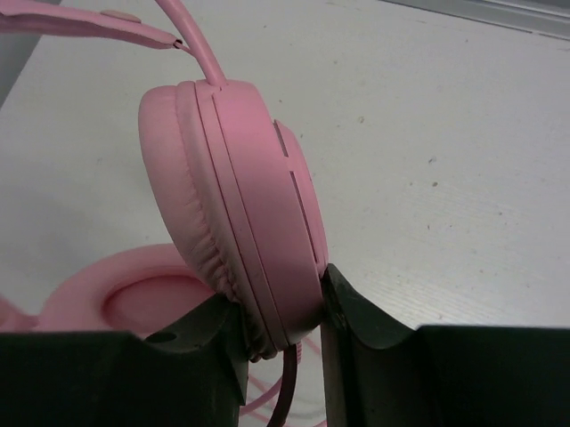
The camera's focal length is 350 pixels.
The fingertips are 22.3 centimetres off the tabletop.
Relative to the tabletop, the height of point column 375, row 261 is 0.0 centimetres.
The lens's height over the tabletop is 37.2 centimetres.
